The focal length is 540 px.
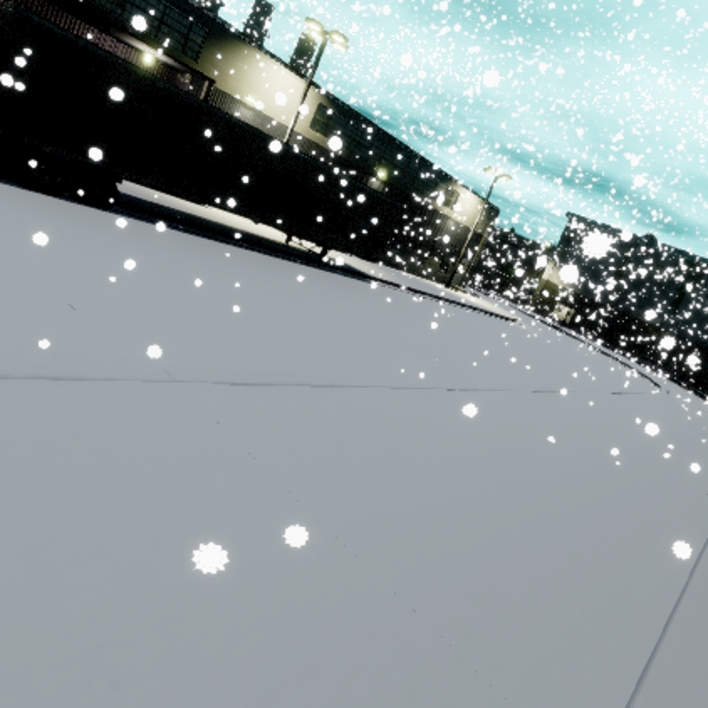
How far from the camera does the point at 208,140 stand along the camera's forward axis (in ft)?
54.3

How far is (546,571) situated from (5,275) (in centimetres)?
798

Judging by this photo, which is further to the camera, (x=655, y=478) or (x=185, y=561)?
(x=655, y=478)

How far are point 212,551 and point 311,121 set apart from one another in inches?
1212

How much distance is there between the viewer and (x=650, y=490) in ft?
31.2

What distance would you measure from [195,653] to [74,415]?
2524 mm

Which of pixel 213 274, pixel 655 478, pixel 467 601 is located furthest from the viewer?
pixel 213 274

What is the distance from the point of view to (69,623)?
3.01 metres

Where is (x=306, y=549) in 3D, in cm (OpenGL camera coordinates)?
(-34, -148, -425)

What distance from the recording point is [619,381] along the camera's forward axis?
29226mm

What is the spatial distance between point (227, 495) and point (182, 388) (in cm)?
192

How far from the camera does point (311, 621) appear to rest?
11.7ft

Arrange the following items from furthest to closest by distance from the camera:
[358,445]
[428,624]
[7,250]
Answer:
1. [7,250]
2. [358,445]
3. [428,624]

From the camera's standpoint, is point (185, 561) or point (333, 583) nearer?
point (185, 561)

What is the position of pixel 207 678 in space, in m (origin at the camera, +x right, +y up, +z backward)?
(-0.73, -1.66, -2.96)

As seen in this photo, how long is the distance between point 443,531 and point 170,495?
2555 millimetres

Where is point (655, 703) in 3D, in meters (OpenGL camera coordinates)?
(2.66, -3.07, -4.61)

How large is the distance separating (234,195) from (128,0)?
1077 cm

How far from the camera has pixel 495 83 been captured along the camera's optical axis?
515cm

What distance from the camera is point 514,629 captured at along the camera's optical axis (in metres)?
4.21

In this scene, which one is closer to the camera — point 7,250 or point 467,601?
point 467,601

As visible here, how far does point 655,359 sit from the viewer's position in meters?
69.3

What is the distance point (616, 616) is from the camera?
4.96m
